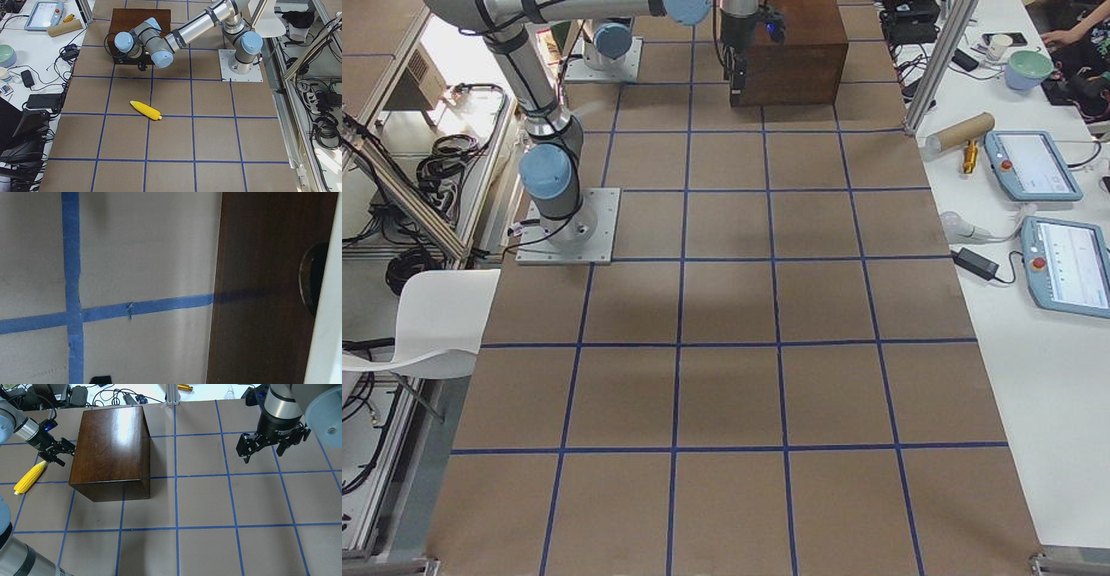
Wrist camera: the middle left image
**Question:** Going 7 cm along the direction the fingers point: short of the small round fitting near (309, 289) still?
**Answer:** no

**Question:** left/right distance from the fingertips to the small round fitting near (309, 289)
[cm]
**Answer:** right by 4.3

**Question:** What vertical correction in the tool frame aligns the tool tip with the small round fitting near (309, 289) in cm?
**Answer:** up by 3.4

